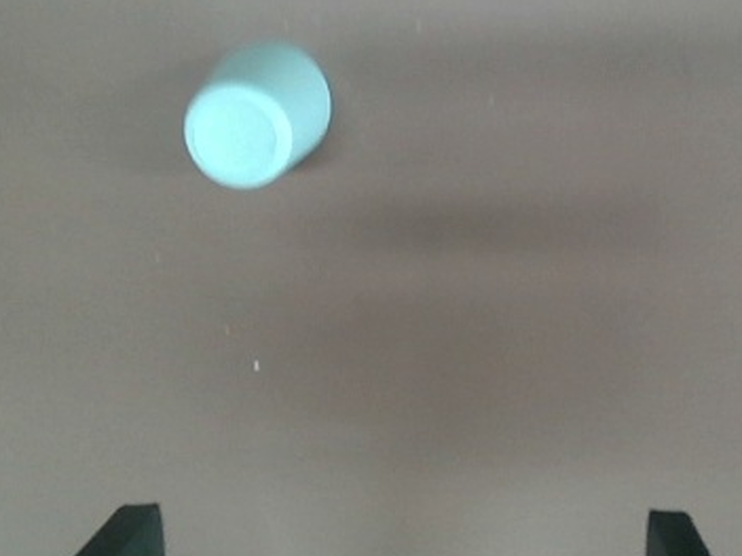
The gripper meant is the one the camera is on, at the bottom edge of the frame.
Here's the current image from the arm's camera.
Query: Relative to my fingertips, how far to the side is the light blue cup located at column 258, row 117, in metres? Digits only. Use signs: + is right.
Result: -0.094
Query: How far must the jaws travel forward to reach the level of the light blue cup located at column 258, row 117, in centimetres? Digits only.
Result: 26.7
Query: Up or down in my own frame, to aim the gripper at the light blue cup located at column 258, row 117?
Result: up
